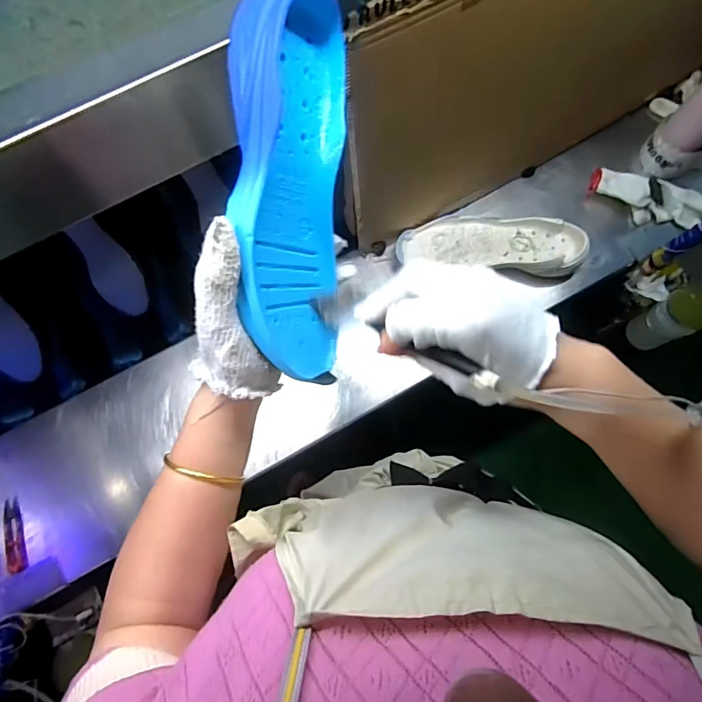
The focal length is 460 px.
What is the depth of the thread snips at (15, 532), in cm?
65.6
